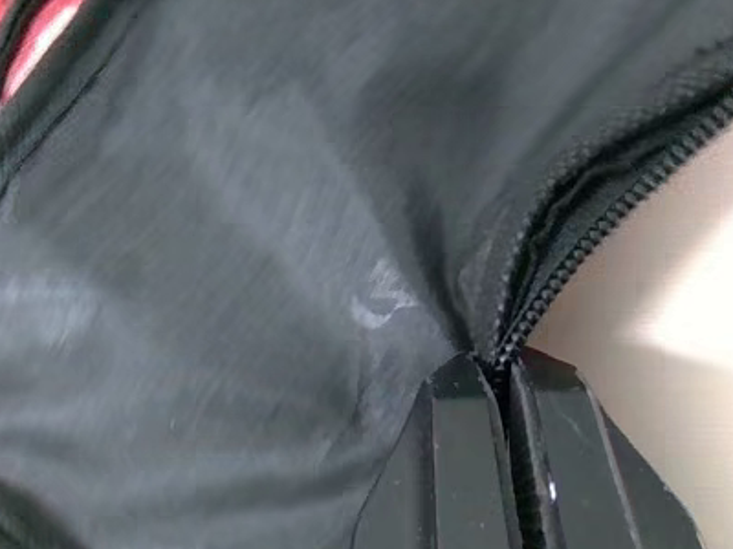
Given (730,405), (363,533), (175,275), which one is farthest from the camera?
(175,275)

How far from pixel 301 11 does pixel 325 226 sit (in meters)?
0.041

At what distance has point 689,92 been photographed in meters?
0.084

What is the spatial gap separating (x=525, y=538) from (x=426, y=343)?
39mm

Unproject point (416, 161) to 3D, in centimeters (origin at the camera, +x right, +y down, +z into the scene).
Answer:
(0.8, -1.7, 11.1)

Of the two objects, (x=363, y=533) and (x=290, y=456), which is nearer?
(x=363, y=533)

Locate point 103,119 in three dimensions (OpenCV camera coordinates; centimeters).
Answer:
(-5.1, -3.0, 14.6)

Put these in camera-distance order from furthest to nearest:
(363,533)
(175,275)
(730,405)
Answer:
(175,275) → (730,405) → (363,533)

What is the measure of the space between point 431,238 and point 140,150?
64 mm

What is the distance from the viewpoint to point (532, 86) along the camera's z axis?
10.6 centimetres

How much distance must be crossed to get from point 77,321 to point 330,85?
6.2 centimetres

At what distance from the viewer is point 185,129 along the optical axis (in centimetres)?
13.6

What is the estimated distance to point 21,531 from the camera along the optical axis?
12.2cm

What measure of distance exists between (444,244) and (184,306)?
4.7 centimetres

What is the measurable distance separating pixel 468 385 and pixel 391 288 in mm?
30

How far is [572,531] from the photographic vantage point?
61 millimetres

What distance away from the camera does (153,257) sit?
0.130 metres

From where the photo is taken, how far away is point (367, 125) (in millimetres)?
116

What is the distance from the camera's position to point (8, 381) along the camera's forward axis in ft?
0.446

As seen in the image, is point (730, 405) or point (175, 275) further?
point (175, 275)

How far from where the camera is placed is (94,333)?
0.427ft

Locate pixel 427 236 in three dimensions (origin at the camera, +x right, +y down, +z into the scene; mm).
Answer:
(9, -5, 107)

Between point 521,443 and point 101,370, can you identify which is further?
point 101,370
